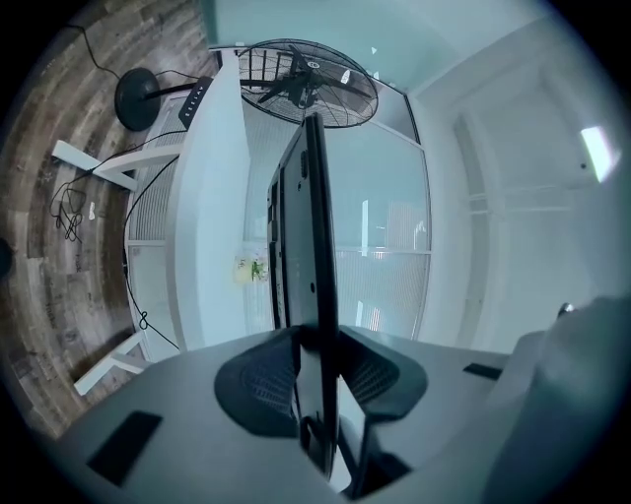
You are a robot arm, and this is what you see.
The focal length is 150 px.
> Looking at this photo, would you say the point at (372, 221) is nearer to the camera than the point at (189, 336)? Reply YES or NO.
NO
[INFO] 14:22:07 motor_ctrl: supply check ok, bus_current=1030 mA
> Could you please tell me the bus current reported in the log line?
1030 mA
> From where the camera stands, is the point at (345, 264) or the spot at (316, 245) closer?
spot at (316, 245)
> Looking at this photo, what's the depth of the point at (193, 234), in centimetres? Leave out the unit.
20.7
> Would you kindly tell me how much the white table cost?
I can't tell its price from the photo.
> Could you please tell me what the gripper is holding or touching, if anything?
The gripper is holding a thin, flat, dark-edged object between its black fingers.
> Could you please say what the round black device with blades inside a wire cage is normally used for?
Moving air to cool people
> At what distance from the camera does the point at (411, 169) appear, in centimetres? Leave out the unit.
104.4
